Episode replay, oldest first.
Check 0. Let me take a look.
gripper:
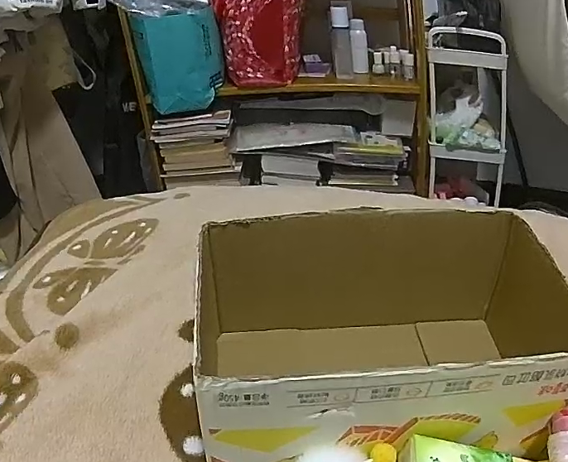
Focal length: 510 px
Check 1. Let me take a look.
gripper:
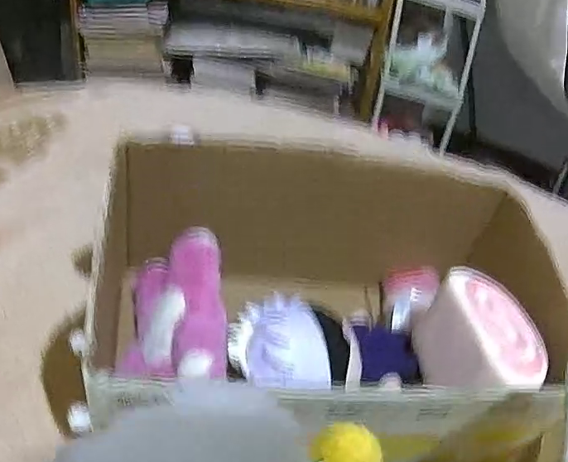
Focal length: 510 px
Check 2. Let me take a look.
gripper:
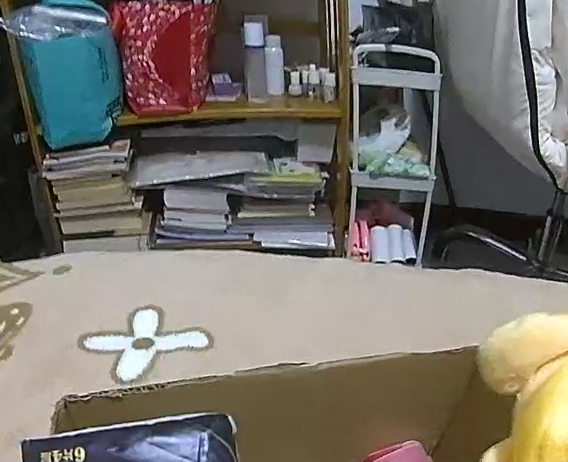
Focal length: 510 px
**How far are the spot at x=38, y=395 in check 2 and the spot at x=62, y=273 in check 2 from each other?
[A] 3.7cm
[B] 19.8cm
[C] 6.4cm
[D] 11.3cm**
B

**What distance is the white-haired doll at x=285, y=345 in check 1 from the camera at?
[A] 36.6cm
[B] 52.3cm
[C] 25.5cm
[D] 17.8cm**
C

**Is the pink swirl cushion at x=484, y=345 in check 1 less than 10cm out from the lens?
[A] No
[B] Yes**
A

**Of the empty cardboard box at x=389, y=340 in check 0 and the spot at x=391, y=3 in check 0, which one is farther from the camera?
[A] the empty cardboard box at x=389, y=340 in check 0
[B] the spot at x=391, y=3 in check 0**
B

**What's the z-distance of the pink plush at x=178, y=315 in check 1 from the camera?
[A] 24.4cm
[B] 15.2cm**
A

